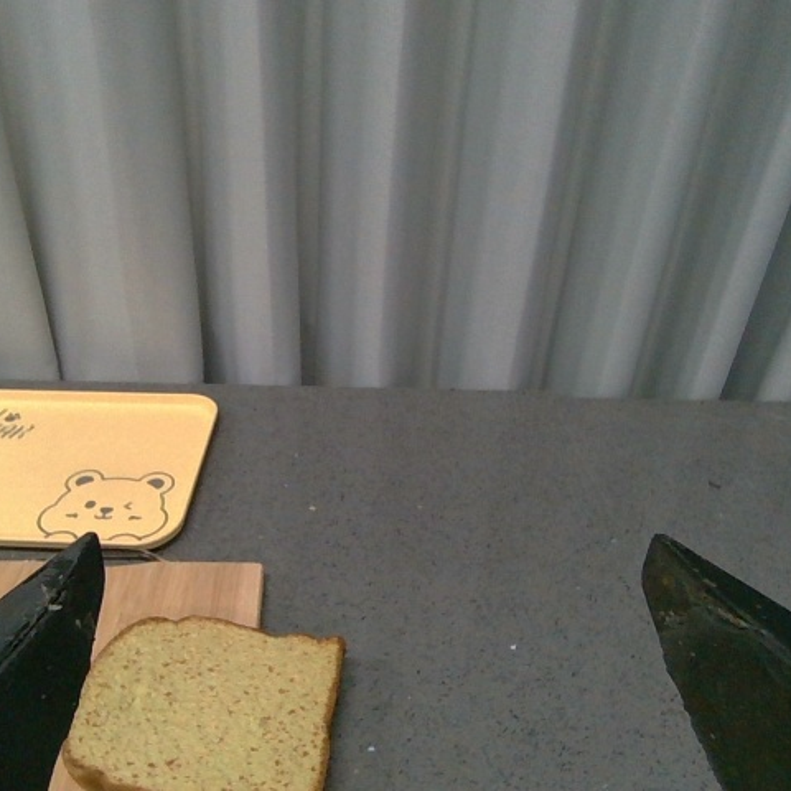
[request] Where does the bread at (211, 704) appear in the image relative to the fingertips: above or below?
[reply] Below.
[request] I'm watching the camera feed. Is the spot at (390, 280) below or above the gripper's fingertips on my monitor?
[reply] Above.
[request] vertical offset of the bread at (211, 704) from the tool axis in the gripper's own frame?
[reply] 263 millimetres down.
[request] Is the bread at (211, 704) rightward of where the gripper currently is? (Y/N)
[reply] N.
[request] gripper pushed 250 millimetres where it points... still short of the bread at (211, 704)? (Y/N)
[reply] N.
